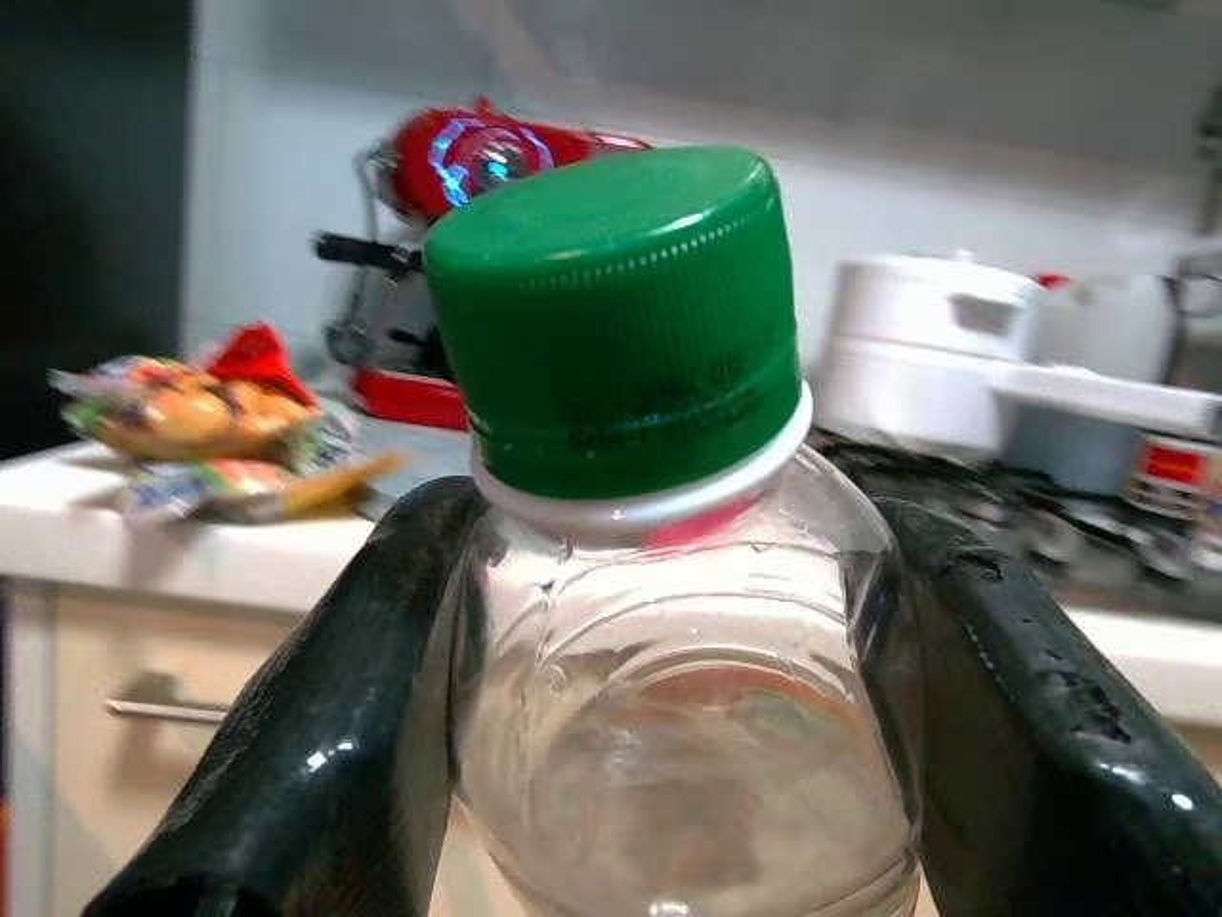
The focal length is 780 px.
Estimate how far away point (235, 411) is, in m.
0.34
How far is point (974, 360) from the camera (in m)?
0.67
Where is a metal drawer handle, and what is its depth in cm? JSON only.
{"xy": [149, 698], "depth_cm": 35.9}
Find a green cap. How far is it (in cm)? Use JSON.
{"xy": [613, 295], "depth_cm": 5.7}
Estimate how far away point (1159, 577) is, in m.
0.45
